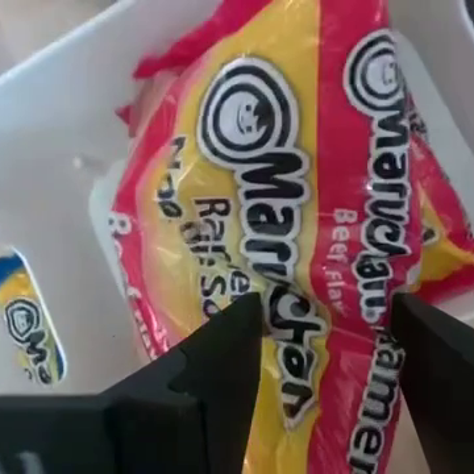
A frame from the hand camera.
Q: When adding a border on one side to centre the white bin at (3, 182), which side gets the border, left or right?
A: left
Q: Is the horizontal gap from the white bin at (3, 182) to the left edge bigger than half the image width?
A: no
